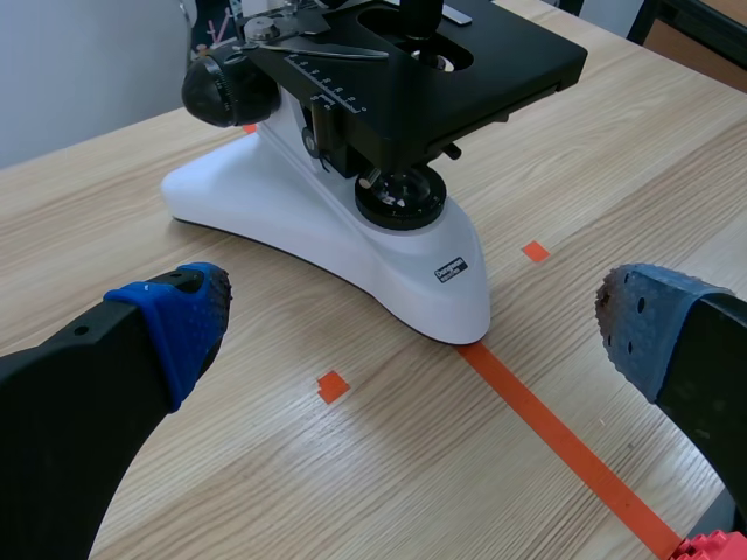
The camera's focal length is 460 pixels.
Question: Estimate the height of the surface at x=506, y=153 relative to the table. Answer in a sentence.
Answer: Its height is 0.000 m.

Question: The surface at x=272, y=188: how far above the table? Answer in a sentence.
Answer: Its height is 0.058 m.

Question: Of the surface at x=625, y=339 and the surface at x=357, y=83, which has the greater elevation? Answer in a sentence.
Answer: The surface at x=625, y=339 is higher.

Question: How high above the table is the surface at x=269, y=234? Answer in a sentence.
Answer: It's 0.031 m up.

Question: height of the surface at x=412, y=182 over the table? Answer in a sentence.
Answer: Its height is 0.090 m.

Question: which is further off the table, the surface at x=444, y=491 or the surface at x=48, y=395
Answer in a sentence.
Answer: It's the surface at x=48, y=395.

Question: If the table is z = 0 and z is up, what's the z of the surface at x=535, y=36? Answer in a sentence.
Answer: Its height is 0.184 m.

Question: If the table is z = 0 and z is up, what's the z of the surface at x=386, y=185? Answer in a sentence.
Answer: Its height is 0.090 m.

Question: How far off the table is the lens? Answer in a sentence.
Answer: The camera is at 0.299 m.

